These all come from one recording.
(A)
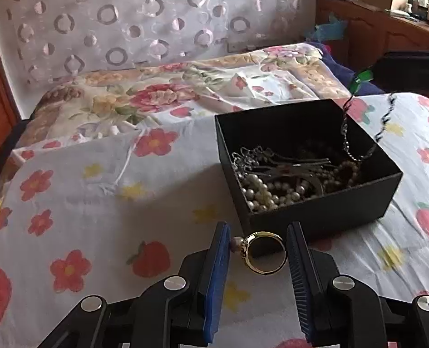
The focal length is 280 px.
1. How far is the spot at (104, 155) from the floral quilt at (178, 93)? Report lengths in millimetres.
764
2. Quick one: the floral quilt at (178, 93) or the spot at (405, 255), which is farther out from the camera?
floral quilt at (178, 93)
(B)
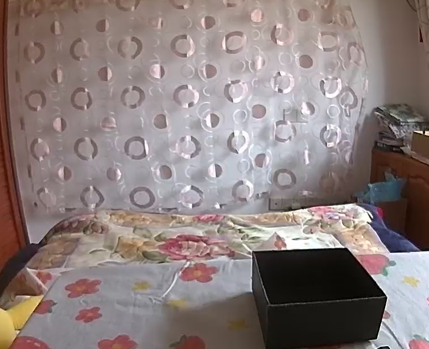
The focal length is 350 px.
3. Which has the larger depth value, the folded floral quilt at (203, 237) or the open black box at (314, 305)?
folded floral quilt
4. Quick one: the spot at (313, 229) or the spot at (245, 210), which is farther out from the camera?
spot at (245, 210)
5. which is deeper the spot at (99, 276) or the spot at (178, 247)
spot at (178, 247)
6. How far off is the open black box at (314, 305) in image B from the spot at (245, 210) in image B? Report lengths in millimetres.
1999
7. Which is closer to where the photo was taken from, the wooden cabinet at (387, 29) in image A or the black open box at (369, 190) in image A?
black open box
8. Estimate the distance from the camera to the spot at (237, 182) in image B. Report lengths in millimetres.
2253
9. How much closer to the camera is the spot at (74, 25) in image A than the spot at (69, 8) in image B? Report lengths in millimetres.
369
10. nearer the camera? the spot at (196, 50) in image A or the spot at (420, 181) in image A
spot at (420, 181) in image A
